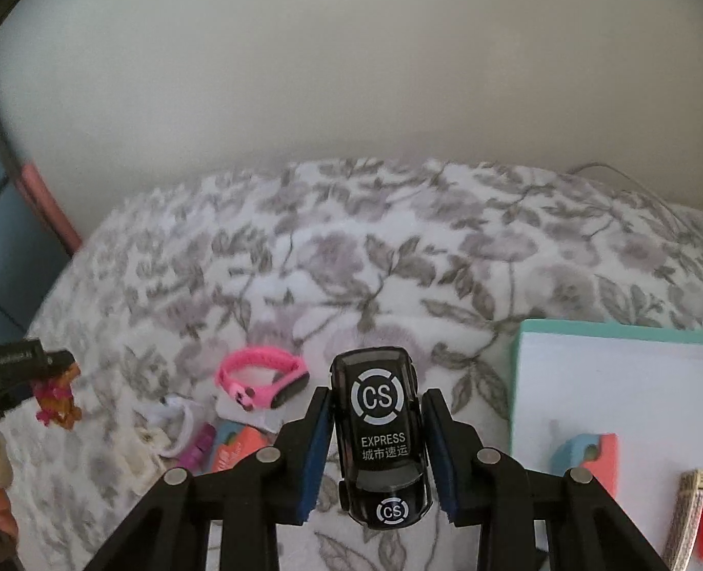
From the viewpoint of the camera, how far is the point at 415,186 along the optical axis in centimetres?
34.3

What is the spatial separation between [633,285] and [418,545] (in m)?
0.271

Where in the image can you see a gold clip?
(686,521)

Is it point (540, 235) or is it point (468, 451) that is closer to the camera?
point (468, 451)

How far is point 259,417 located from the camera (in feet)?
0.607

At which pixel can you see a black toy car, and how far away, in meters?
(379, 434), 0.094 meters

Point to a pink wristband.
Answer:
(261, 380)

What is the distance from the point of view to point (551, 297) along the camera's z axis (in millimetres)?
212

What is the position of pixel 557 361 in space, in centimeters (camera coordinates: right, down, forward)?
(14.0, 5.0, 17.8)

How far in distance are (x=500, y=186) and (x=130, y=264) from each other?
529 mm

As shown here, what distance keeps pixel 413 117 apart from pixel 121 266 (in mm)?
494

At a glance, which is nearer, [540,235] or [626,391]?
[626,391]

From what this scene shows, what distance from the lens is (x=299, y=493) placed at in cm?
6.5

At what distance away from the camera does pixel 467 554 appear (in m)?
0.121

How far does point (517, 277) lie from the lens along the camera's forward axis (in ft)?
0.750

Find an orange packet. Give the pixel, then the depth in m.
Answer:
[238, 447], 0.177 m

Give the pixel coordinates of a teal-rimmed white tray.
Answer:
(630,331)

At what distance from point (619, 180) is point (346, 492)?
45.6cm

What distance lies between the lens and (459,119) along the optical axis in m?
0.350

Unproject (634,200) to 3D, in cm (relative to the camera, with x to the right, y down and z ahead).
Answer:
(34.3, -11.7, 26.2)

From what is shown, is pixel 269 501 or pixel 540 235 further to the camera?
pixel 540 235

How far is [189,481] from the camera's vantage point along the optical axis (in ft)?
0.205
